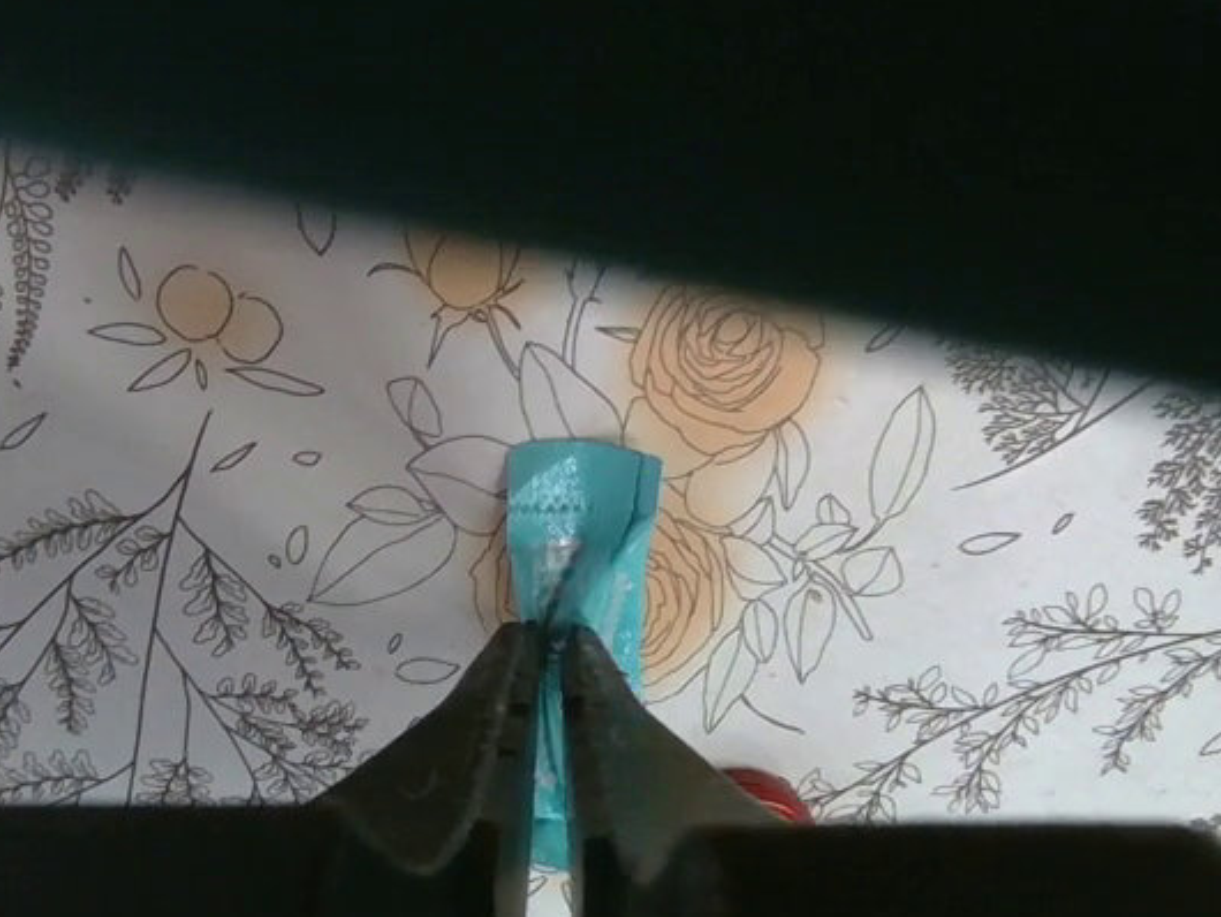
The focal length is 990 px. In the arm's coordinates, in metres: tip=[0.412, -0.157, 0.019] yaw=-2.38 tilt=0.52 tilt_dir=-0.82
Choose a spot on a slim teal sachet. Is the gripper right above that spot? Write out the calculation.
Slim teal sachet: pixel (581, 501)
Where the gripper would land: (548, 622)
Gap right in the picture ~ 0.005 m
Gap up in the picture ~ 0.021 m
Picture right, in the arm's axes = (cos(yaw), sin(yaw)) = (cos(-2.38), sin(-2.38)) = (-0.724, -0.690)
Picture up, in the arm's axes = (-sin(yaw), cos(yaw)) = (0.690, -0.724)
Move = gap right * picture right + gap up * picture up = 0.005 * (-0.724, -0.690) + 0.021 * (0.690, -0.724) = (0.011, -0.019) m
Goal = tip + move = (0.412, -0.157) + (0.011, -0.019) = (0.423, -0.176) m
Length of the move = sqrt(0.011**2 + (-0.019)**2) = 0.022 m
Lined up (within 0.02 m)? 0.022 >= 0.02, so no
